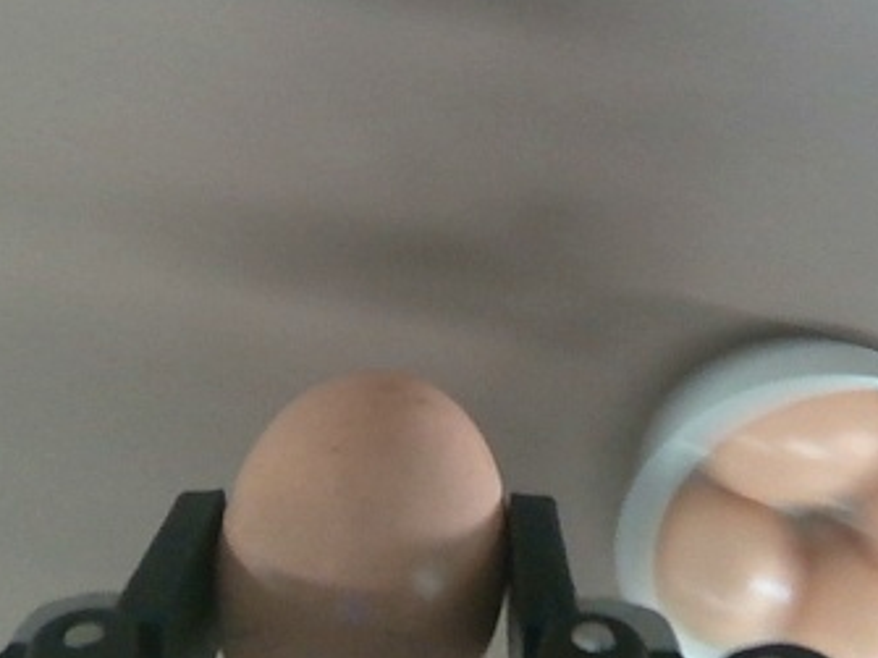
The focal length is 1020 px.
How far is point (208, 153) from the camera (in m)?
0.314
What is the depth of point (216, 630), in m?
0.151
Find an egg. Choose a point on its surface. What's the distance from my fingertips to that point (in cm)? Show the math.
Where the fingertips would meet: pixel (372, 554), depth: about 16.4 cm
Egg: pixel (360, 559), depth: about 12.8 cm
Ahead = object depth - fingertip depth = 12.8 - 16.4 = -3.6 cm
Right of the fingertips: about 0.1 cm
Down from the fingertips: about -1.2 cm
Straight-line distance = sqrt(ahead^2 + right^2 + down^2) = sqrt((-3.6)^2 + 0.1^2 + (-1.2)^2) = 3.8 cm
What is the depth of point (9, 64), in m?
0.310
